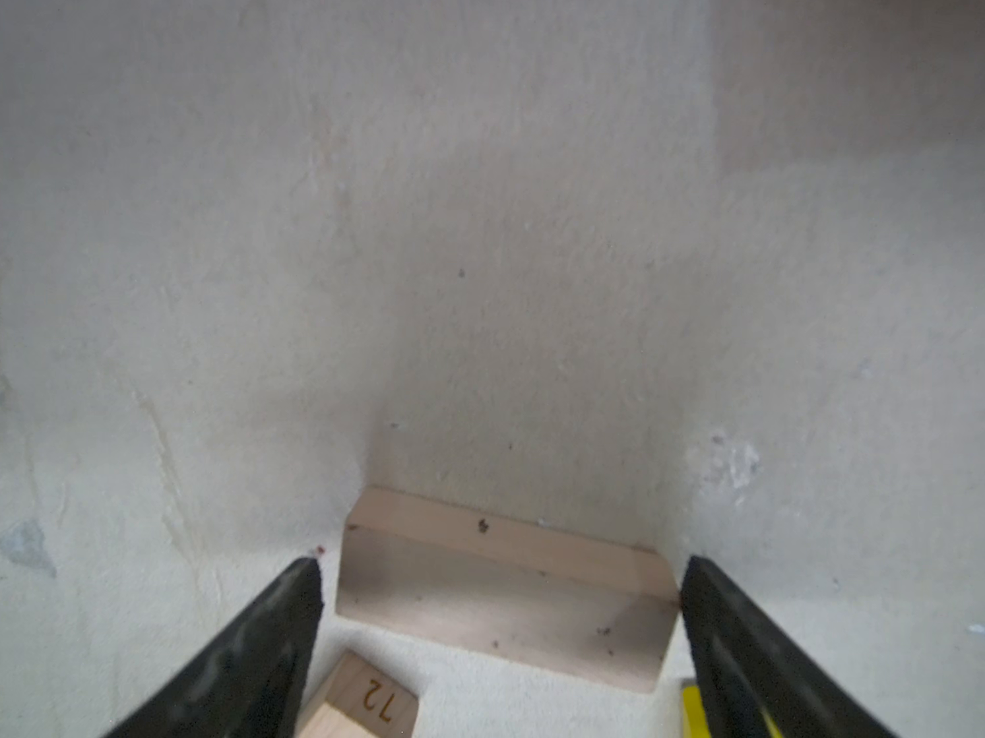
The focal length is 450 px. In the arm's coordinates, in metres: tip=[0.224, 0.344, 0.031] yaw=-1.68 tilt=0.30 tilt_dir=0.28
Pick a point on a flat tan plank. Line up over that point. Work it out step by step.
Flat tan plank: at (493, 611)
Going straight down, the gripper lands at: (499, 580)
Error right in the image ≈ -0.001 m
Error up in the image ≈ -0.007 m
Image right, in the arm's axes = (cos(yaw), sin(yaw)) = (cos(-1.68), sin(-1.68)) = (-0.109, -0.994)
Image up, in the arm's axes = (-sin(yaw), cos(yaw)) = (0.994, -0.109)
Move = error right * image right + error up * image up = -0.001 * (-0.109, -0.994) + (-0.007) * (0.994, -0.109) = (-0.007, 0.002) m
New position = tip + move = (0.224, 0.344) + (-0.007, 0.002) = (0.217, 0.346) m
Length of the move = sqrt((-0.007)^2 + 0.002^2) = 0.007 m
Lined up before moving (within 0.02 m)? 0.007 < 0.02, so yes
